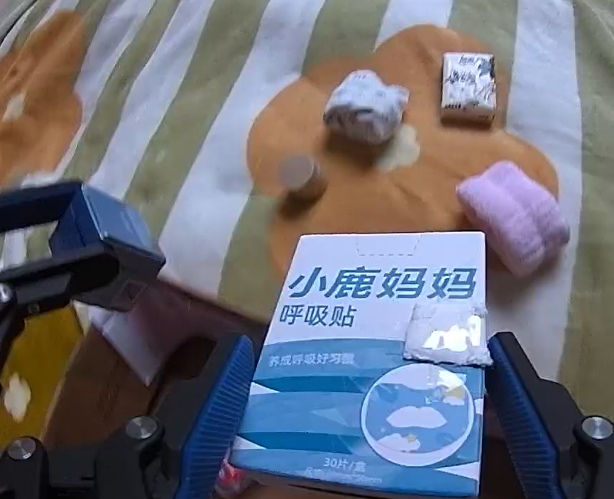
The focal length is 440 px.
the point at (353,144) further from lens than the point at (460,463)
yes
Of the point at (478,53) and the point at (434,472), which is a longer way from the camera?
the point at (478,53)
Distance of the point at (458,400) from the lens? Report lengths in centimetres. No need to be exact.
9 centimetres
